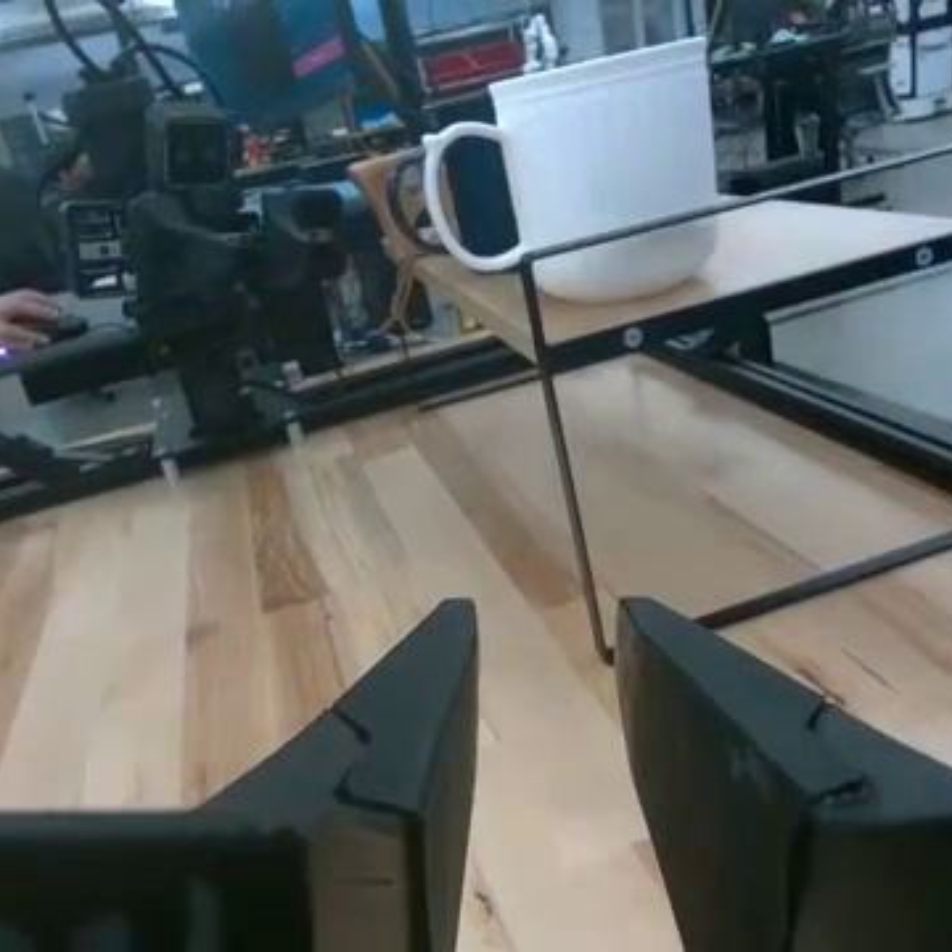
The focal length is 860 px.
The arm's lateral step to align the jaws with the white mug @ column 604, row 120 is 4 cm to the right.
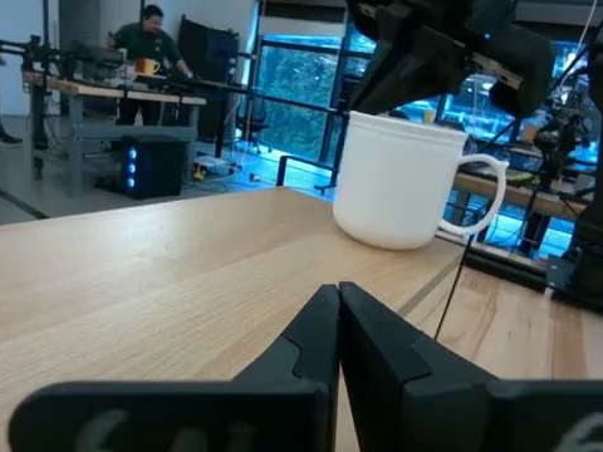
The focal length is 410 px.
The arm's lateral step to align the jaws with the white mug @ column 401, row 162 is 6 cm to the right.
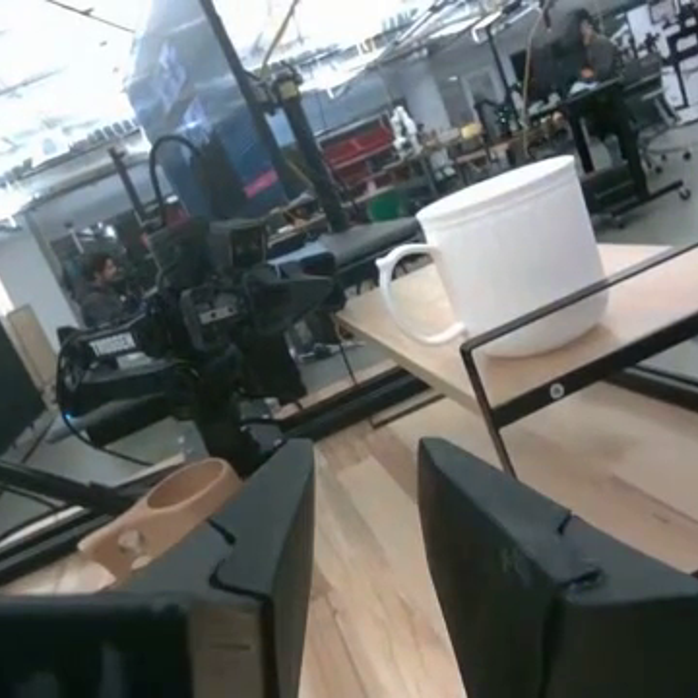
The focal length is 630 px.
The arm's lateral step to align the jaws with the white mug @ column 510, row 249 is 9 cm to the right.
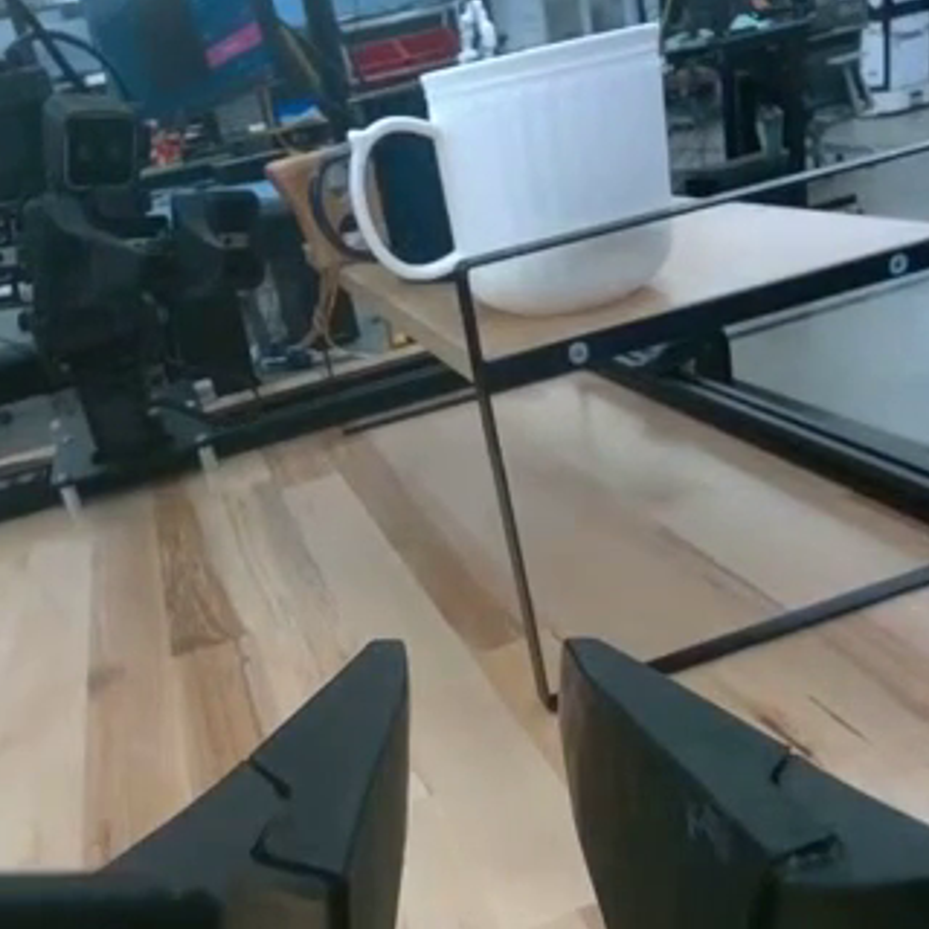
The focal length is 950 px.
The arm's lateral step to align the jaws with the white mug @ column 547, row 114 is 4 cm to the right.
